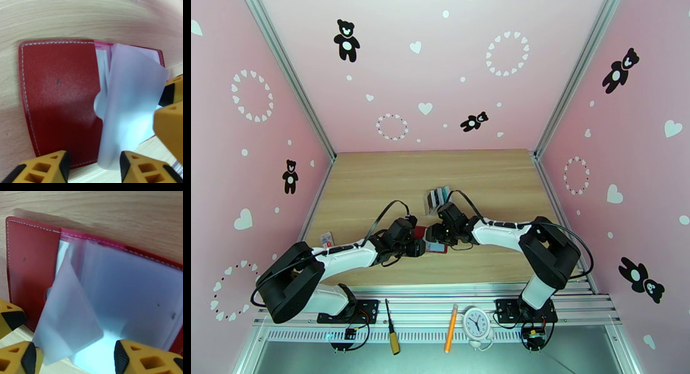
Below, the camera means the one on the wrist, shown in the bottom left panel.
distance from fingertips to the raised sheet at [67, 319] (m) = 0.019
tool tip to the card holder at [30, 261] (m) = 0.078
